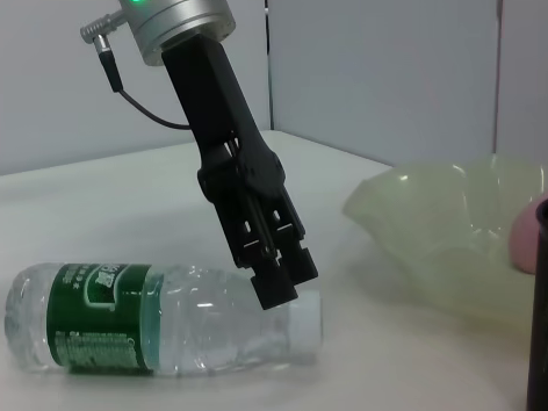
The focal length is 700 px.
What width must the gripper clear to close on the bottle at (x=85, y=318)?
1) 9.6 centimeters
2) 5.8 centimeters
2)
